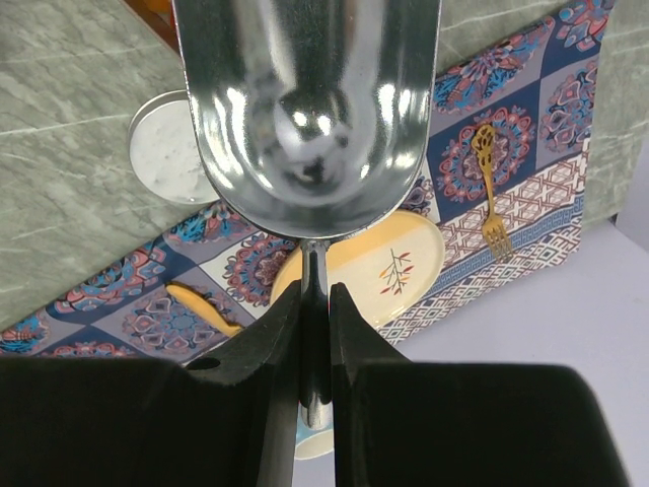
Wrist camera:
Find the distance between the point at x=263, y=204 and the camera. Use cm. 11.9
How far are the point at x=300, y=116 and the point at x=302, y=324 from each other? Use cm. 5.8
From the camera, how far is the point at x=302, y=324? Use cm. 10.8
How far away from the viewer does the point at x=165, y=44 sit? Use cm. 23.8
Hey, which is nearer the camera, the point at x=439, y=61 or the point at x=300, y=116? point at x=300, y=116
